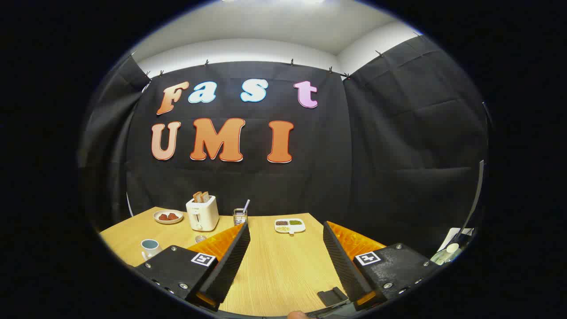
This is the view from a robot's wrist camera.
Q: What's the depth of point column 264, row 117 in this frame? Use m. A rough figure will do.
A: 0.90
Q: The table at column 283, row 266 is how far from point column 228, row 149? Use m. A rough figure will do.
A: 0.77
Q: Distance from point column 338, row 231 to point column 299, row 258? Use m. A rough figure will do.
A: 0.41
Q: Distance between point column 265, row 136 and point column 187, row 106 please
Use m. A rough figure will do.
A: 0.69
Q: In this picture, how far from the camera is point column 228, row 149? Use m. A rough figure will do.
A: 0.84
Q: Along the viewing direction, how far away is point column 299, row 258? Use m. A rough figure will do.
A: 0.41
